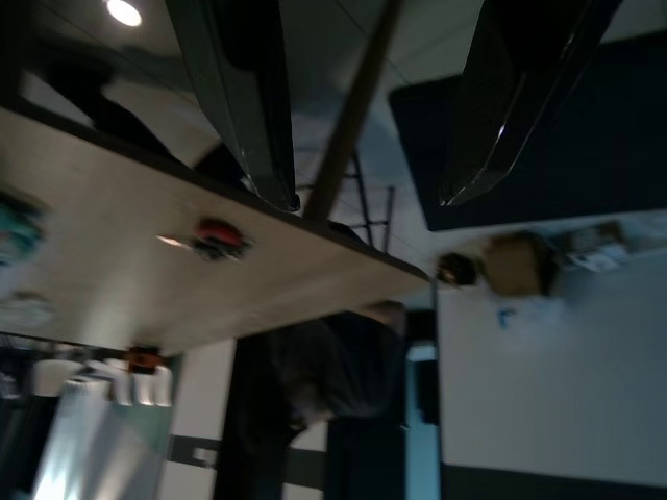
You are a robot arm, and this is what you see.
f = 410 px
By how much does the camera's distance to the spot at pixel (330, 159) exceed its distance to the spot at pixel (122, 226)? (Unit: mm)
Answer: roughly 170mm
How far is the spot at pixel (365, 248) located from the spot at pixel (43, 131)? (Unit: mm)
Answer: roughly 308mm
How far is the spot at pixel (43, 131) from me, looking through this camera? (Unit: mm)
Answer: roughly 292mm
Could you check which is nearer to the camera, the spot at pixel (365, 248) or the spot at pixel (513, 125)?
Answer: the spot at pixel (513, 125)
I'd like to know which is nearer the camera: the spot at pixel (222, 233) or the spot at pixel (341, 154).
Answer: the spot at pixel (222, 233)
